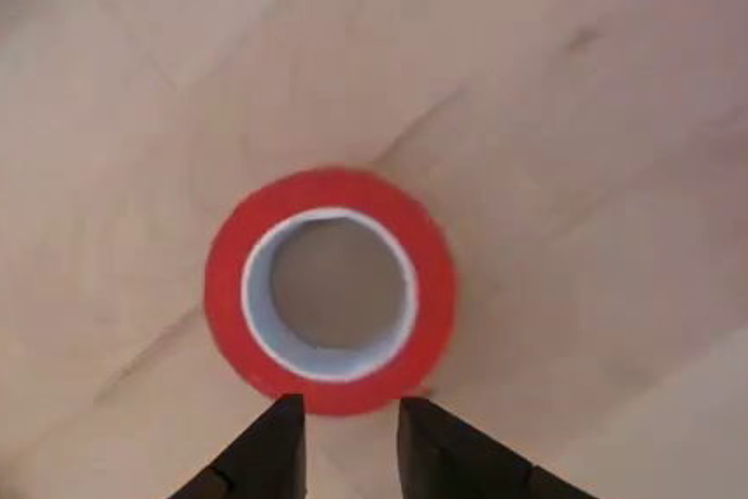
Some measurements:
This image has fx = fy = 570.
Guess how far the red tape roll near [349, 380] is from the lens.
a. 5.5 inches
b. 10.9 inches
a
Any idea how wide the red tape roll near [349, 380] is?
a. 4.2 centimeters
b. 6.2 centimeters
b
